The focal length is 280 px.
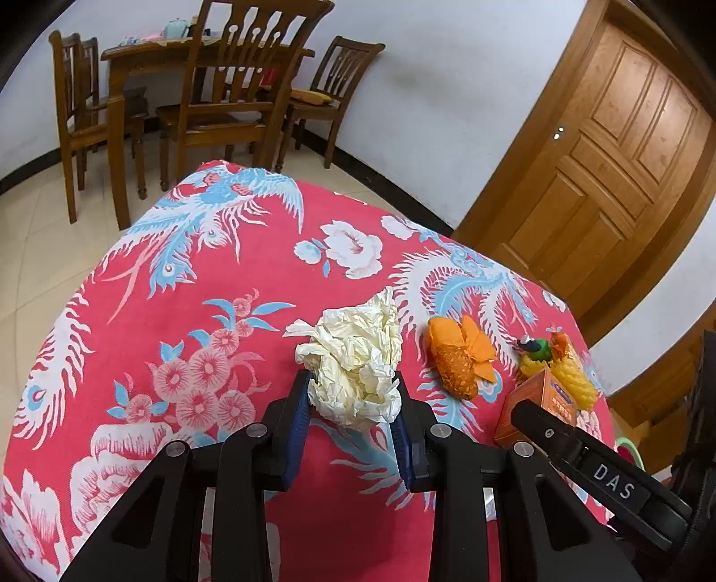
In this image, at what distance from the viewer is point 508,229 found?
1.351 metres

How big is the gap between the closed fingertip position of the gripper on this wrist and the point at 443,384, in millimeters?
80

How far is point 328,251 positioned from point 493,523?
230 mm

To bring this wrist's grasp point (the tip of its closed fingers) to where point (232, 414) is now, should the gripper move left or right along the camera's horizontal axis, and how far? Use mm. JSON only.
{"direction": "left", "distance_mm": 58}

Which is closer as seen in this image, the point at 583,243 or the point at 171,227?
the point at 171,227

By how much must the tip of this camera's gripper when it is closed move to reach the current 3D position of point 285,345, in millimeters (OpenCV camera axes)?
(-38, -12, 25)

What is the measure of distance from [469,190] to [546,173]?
46.5cm

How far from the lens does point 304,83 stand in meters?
1.471

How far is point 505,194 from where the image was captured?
1192 mm

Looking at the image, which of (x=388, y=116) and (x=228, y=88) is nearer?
(x=228, y=88)

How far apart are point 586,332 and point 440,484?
5.106 feet

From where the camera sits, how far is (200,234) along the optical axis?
185 mm

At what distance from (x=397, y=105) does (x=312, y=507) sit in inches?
67.58

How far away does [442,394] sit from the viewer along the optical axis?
171 mm

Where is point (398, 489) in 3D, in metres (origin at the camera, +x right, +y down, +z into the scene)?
(0.024, 0.097, 0.122)

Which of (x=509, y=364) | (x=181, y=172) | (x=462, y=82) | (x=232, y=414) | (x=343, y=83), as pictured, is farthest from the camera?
(x=343, y=83)

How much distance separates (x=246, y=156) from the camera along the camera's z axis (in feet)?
4.577

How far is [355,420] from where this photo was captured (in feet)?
0.326

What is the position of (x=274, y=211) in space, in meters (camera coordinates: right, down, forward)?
(-0.070, -0.086, 0.233)

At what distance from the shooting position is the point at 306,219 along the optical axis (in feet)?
0.791

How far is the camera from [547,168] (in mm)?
1045

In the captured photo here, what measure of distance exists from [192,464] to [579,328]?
1.683 m

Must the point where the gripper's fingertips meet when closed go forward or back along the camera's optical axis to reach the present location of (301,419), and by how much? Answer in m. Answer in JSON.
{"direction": "back", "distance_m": 0.037}

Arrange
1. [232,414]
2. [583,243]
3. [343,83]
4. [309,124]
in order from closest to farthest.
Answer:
[232,414], [583,243], [343,83], [309,124]

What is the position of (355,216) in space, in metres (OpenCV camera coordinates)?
(0.004, -0.093, 0.274)

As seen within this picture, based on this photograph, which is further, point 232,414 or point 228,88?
point 228,88

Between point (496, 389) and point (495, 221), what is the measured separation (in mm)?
1493
